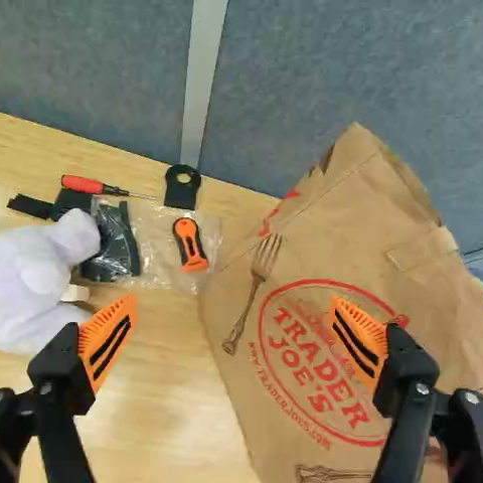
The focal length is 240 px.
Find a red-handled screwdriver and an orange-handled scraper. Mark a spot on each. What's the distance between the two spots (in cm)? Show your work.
Red-handled screwdriver: pixel (83, 183), depth ≈ 43.3 cm
Orange-handled scraper: pixel (190, 245), depth ≈ 45.9 cm
Gap across the image ≈ 22.0 cm
Depth gap = 45.9 - 43.3 = 2.6 cm
Distance = √(gap across the image² + depth gap²) = √(22.0² + 2.6²) = 22.2 cm
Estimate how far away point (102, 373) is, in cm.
13.3
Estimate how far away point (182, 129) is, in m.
0.477
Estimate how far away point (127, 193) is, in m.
0.464
